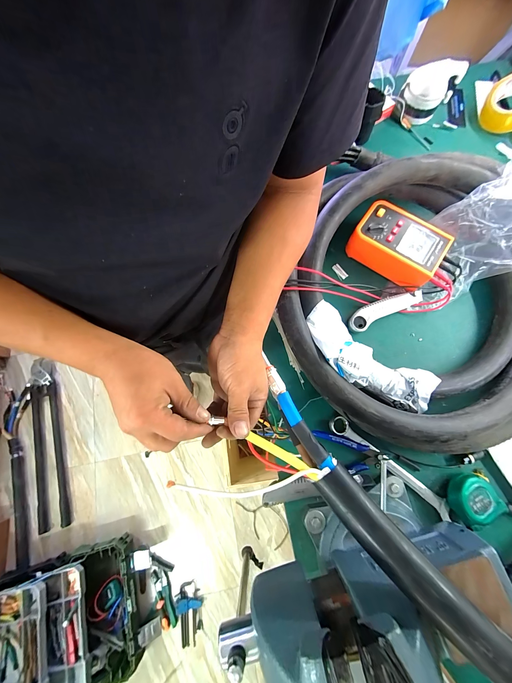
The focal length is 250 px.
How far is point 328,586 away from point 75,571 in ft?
4.019

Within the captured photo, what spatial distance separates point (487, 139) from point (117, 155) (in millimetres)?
903

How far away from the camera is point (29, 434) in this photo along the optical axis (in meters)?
1.235

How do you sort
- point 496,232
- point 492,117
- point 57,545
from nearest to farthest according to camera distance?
point 496,232 < point 492,117 < point 57,545

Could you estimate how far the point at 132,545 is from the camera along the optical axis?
110.6 centimetres

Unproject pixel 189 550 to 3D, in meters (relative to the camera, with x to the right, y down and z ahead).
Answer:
(-0.305, 0.959, 1.124)

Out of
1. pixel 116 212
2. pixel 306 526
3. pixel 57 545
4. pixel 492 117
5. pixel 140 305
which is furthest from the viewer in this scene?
pixel 57 545

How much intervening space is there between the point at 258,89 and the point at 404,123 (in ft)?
2.246

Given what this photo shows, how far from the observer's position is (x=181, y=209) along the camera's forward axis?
0.202 metres

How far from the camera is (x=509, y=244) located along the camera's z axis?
0.434 m

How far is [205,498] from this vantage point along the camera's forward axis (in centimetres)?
115.5

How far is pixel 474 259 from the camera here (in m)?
0.471

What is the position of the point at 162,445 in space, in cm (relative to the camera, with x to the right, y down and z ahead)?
(-9.4, 10.4, 24.6)

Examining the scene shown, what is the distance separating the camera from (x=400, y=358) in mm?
451

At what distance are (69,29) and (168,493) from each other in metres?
1.401

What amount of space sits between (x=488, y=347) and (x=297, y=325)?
1.168ft

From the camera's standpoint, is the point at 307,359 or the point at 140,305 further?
the point at 307,359

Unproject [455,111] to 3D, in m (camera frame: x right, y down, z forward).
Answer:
(0.513, -0.589, 0.629)

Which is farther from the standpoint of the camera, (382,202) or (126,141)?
(382,202)

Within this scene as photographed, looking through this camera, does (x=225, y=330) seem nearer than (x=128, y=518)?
Yes

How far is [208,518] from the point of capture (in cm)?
114.6

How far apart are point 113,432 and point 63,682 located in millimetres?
857

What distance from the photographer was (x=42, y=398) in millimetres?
1264
